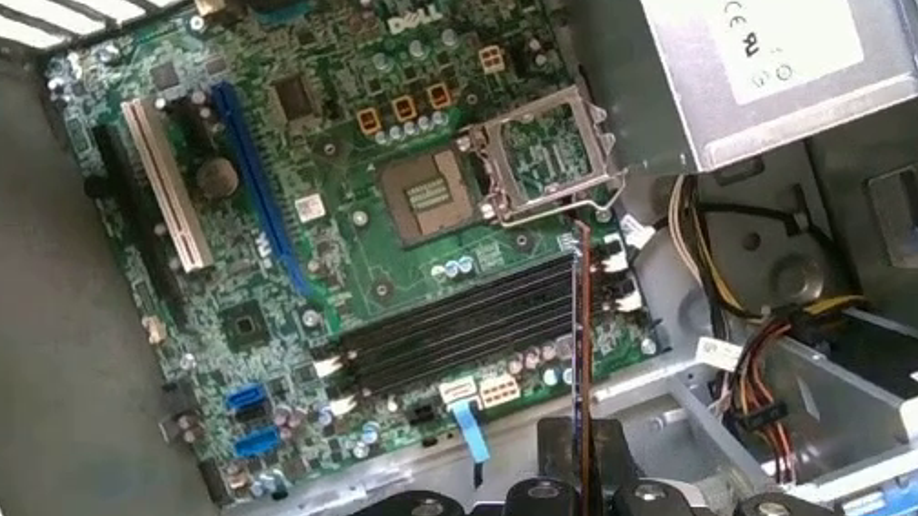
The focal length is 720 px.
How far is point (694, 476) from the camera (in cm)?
38.6
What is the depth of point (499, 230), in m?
0.365
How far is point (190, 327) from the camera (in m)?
0.363
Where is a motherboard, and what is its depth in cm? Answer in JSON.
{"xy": [339, 183], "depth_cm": 36.0}
